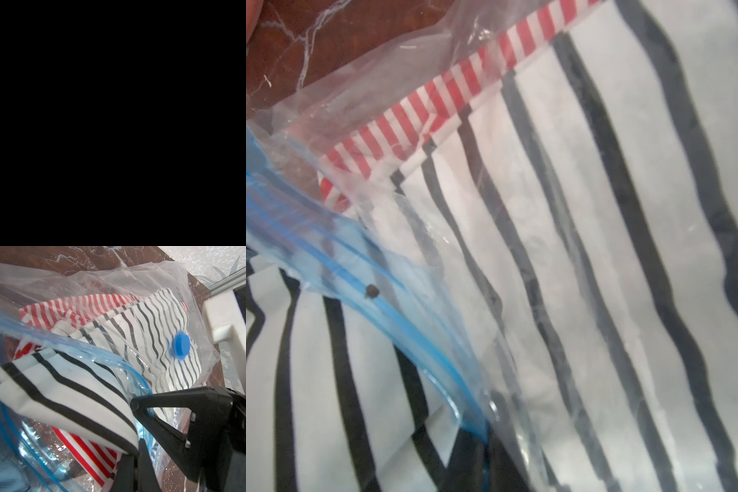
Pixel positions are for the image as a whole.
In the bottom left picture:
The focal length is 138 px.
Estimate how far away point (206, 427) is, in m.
0.104
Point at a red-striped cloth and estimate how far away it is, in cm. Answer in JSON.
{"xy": [77, 308], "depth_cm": 17.1}
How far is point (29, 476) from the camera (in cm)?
12.9
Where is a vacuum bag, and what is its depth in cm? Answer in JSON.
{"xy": [109, 274], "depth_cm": 22.4}
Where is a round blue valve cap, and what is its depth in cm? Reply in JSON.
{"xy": [180, 347], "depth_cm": 26.8}
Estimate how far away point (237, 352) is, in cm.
10.5
